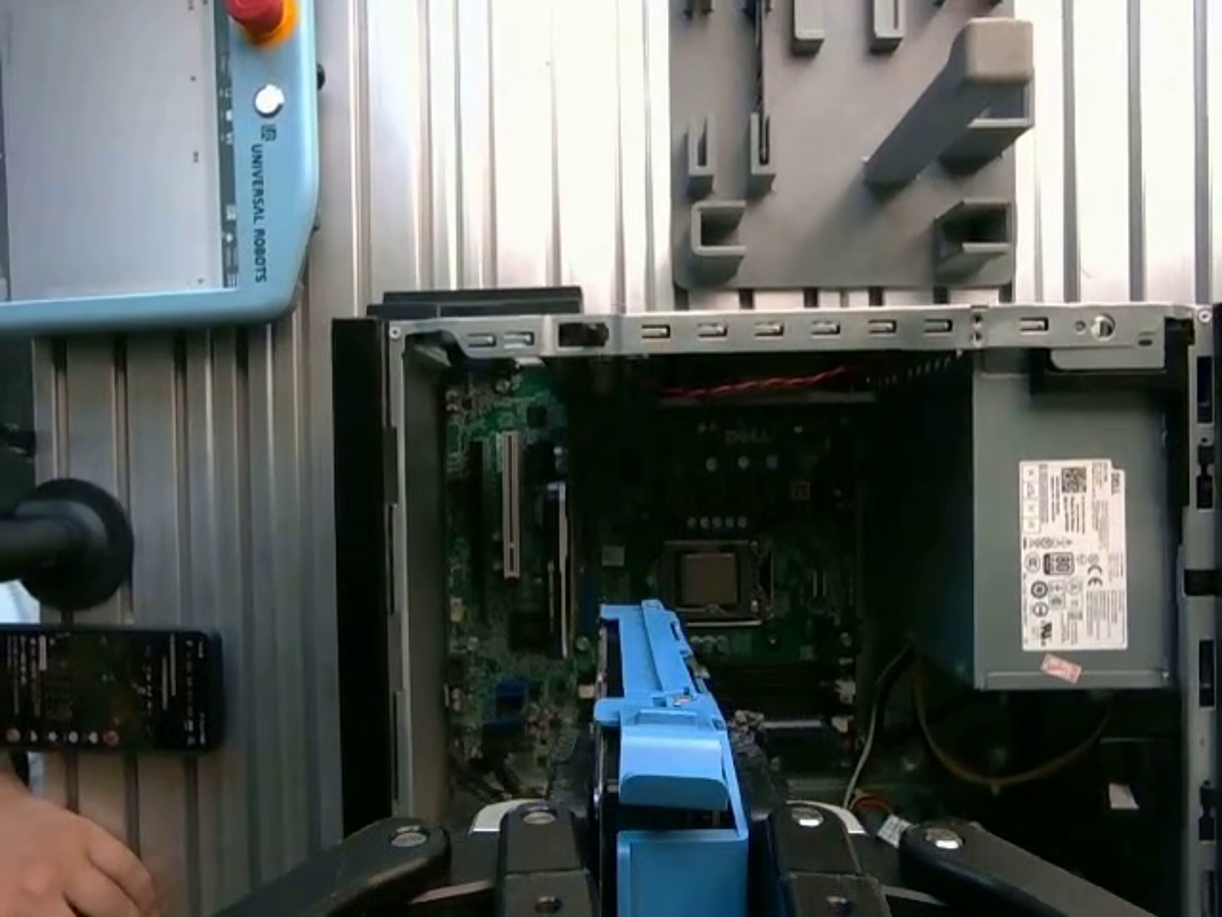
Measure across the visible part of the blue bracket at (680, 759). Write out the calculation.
Real span ≈ 1.9 cm
Edges: (620, 767), (730, 754)
Span in the image = √((730 − 620)² + (767 − 754)²) = 111 px
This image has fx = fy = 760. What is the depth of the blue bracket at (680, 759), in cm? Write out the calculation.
Depth = focal length × real span ÷ span in the image = 760 × 1.9 ÷ 111 = 13.0 cm
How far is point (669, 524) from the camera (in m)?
0.45
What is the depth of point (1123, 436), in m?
0.30
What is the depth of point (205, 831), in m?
0.48
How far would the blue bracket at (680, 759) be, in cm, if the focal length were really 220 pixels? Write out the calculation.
Depth = focal length × real span ÷ span in the image = 220 × 1.9 ÷ 111 = 3.8 cm
